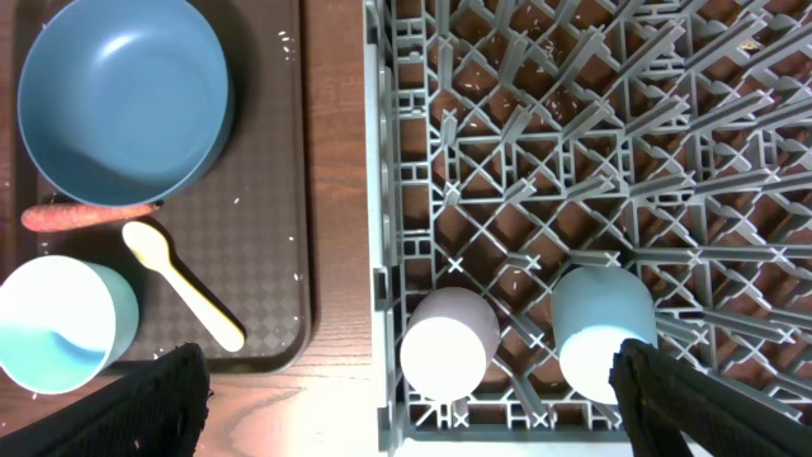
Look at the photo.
### Current distance from fingertips to the light blue cup seen at [69, 304]?
I estimate 17.6 inches.

